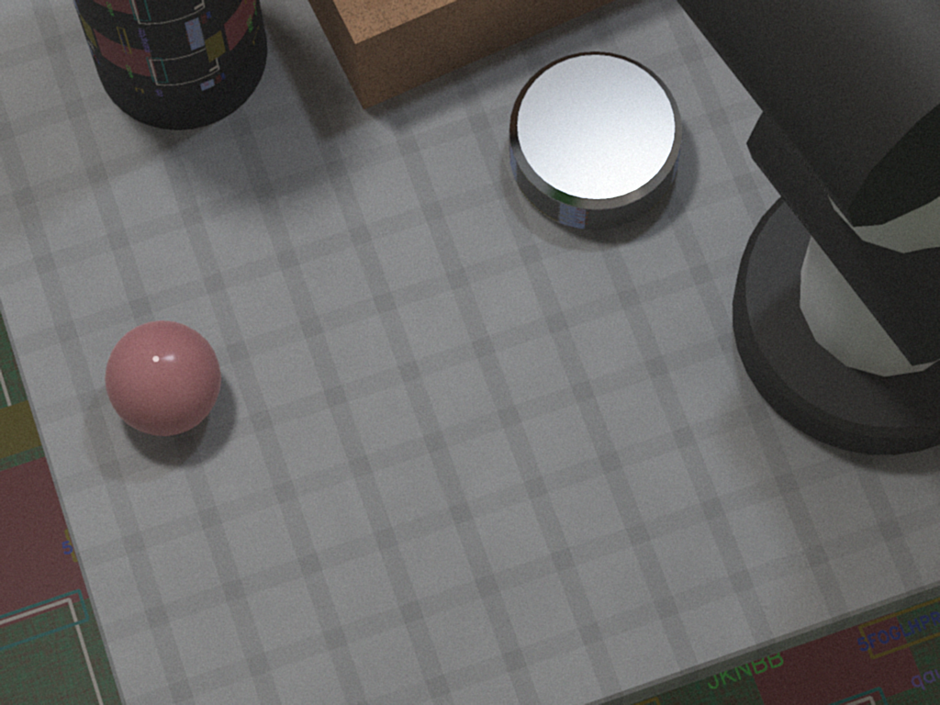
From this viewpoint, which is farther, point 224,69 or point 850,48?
point 224,69

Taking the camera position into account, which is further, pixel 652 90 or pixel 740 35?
pixel 652 90

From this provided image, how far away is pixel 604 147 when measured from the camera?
128.6 centimetres

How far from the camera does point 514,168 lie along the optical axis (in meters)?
1.302

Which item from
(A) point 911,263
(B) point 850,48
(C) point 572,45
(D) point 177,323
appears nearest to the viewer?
(B) point 850,48

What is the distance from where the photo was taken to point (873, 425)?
4.055 feet

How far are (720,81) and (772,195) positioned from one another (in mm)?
67

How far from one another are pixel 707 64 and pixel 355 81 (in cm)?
18.0

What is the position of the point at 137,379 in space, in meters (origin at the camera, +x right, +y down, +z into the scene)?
(-0.156, 0.013, 1.230)

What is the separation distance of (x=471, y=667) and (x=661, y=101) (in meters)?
0.293

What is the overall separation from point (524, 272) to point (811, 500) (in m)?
0.181

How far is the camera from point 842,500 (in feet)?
4.134

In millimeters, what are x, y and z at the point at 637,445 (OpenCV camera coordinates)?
(81, 45, 1271)

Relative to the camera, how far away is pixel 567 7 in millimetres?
1334

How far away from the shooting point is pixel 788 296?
125.8 centimetres

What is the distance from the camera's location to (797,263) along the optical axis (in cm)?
126.4

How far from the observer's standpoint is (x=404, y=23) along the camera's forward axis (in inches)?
49.84
